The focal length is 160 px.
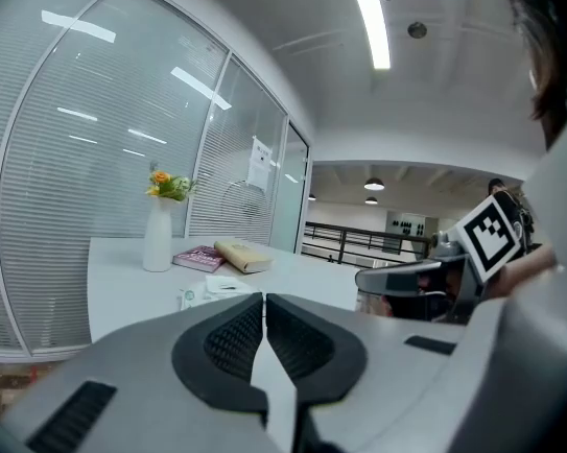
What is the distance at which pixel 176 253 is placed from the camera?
0.61 m

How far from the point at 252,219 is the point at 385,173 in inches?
150.38

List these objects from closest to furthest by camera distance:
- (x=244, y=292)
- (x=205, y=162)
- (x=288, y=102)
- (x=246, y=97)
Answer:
(x=244, y=292) → (x=205, y=162) → (x=246, y=97) → (x=288, y=102)

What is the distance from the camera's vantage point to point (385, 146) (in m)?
2.21

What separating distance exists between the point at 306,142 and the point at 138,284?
9.498 ft

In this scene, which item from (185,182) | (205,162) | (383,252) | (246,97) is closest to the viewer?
(185,182)

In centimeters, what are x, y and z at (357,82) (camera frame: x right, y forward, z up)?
(142.8, 211.6, 254.4)

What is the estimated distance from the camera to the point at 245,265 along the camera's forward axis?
540mm

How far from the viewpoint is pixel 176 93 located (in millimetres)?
664

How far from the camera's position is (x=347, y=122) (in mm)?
2501

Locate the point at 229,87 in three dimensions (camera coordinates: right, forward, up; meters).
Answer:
(-0.431, 1.001, 1.187)

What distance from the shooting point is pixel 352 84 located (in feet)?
7.11

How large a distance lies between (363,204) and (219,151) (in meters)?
3.94

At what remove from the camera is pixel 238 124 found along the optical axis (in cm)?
119.1

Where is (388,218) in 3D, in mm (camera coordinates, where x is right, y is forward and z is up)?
(2712, 3735, 169)

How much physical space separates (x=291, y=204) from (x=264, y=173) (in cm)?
89.7

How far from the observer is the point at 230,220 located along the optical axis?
1302 millimetres

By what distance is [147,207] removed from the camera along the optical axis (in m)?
0.69

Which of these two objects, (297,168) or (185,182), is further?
(297,168)

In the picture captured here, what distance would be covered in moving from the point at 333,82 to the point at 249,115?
2.26 metres

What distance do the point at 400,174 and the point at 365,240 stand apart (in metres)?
2.06

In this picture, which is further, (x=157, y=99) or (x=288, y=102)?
(x=288, y=102)

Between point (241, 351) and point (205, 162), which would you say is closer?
point (241, 351)
